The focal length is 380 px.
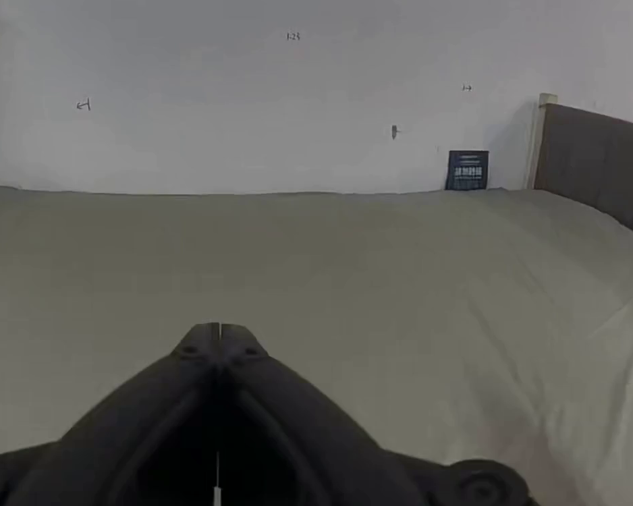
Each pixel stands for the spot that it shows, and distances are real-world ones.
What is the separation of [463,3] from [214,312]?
1.201 m

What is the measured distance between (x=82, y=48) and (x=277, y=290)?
0.907 meters

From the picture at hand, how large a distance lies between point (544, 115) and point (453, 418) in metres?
1.210

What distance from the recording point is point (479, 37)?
1.102 meters

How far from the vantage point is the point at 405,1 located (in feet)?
3.280

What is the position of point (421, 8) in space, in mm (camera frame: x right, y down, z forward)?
(372, -734, 1021)

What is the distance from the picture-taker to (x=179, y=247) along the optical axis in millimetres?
756

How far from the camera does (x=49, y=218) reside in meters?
0.790

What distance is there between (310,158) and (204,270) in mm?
603

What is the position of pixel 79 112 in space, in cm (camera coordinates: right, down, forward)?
(-70.3, -40.7, 93.4)

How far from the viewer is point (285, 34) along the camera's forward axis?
38.28 inches

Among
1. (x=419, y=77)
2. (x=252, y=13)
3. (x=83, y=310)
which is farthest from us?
(x=419, y=77)

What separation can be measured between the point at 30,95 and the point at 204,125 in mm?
579

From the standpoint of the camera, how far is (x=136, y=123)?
992 mm

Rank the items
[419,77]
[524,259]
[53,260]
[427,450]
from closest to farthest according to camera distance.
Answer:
[427,450], [53,260], [524,259], [419,77]

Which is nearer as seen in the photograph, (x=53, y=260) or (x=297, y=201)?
(x=53, y=260)

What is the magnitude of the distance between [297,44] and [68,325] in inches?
37.03

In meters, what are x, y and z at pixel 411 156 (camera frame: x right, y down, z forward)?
(0.324, -0.303, 1.232)

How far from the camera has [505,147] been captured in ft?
4.273

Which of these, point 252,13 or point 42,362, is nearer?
point 42,362

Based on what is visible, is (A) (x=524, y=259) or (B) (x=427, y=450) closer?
(B) (x=427, y=450)

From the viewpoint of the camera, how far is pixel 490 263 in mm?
785

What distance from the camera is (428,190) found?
1.305 metres
